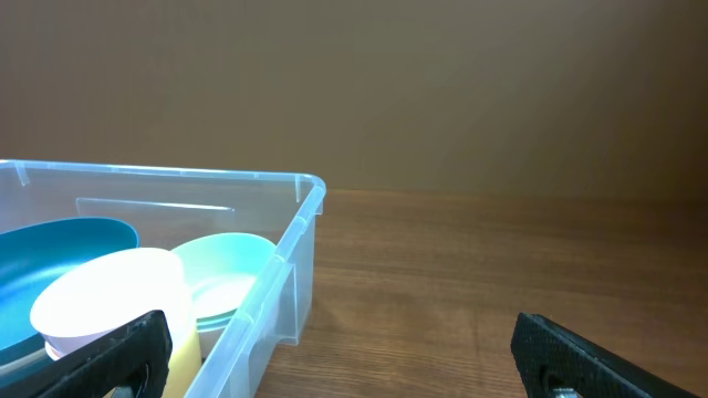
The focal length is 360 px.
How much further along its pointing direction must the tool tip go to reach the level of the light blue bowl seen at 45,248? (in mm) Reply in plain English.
Moving straight along its axis, the tool tip reaches the level of the light blue bowl seen at 45,248 after 245 mm.
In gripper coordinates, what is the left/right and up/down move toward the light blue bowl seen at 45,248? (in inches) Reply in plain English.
The sideways and vertical offset from the gripper's axis to the light blue bowl seen at 45,248 is 12.7 in to the left and 5.2 in down.
